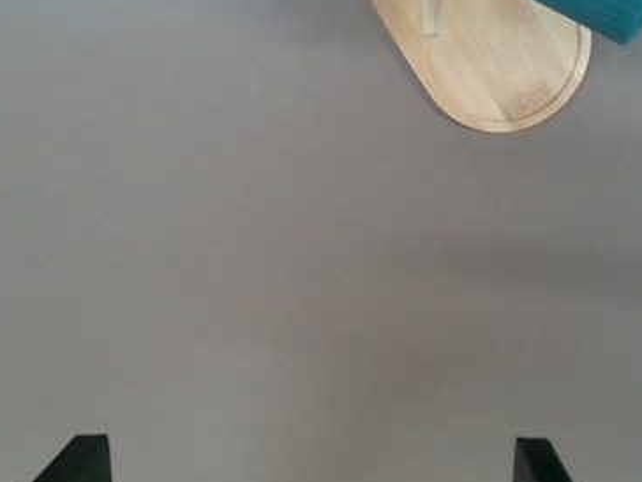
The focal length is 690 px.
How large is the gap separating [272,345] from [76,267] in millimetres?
185

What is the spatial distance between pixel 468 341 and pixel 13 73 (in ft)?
1.473

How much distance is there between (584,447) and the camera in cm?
63.9

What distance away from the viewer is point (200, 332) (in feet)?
2.048

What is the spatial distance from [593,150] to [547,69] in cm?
8.1

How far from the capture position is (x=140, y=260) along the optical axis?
60.6 cm

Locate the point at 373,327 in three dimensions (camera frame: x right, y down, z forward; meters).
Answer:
(0.047, 0.077, 0.614)

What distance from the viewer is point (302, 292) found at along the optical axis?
0.608m

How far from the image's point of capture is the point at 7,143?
582 mm

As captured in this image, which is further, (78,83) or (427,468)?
(427,468)

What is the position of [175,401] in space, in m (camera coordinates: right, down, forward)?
(-0.134, 0.148, 0.646)

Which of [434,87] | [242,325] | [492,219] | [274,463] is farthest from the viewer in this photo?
[274,463]

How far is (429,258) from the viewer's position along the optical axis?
593mm

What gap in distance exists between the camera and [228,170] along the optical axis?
57.9 centimetres

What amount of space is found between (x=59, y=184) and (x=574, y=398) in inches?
19.56

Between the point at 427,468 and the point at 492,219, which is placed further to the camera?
the point at 427,468

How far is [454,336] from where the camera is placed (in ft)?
2.009

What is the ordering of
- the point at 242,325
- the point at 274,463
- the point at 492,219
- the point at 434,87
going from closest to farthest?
1. the point at 434,87
2. the point at 492,219
3. the point at 242,325
4. the point at 274,463

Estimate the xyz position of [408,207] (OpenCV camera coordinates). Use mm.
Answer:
(75, -29, 580)

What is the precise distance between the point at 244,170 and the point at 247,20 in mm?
122

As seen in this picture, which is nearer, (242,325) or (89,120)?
(89,120)

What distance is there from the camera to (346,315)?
0.612 metres

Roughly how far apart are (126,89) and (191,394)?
11.03 inches
